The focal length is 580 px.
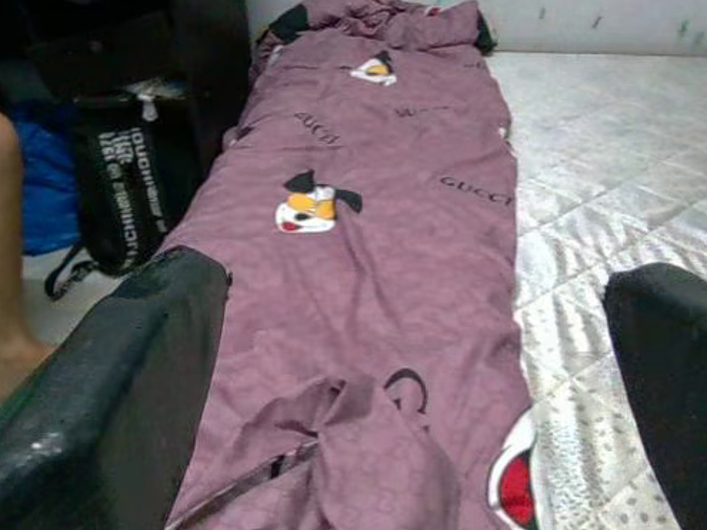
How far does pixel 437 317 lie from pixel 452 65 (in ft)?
2.357

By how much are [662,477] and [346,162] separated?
0.780 metres

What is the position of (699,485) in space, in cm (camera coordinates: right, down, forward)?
(4.6, 2.9, 7.7)

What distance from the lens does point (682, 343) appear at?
0.078 metres

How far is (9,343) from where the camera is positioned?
0.999m

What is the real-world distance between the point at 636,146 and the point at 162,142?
902mm

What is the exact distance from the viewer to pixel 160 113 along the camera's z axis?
1.175m

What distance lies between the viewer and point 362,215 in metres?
0.723

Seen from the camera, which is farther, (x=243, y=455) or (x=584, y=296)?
(x=584, y=296)

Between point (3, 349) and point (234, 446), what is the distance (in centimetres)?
79.3

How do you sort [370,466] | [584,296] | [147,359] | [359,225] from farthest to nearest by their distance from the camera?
[359,225]
[584,296]
[370,466]
[147,359]

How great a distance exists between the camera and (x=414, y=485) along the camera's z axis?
35.7 cm

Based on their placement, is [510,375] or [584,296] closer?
[510,375]

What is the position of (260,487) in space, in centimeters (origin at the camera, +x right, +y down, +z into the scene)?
(-5.9, 14.3, 37.8)

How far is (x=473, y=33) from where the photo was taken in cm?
119.7

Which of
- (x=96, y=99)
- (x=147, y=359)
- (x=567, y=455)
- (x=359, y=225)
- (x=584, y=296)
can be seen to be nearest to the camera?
(x=147, y=359)

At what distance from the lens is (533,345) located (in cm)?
56.5

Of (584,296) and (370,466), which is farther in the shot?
(584,296)

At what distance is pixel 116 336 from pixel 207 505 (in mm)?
331

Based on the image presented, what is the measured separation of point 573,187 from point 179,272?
2.649 feet

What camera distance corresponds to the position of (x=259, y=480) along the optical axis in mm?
381

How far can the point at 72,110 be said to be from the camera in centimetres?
118.6

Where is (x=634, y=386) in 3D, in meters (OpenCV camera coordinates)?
(0.046, 0.020, 0.095)
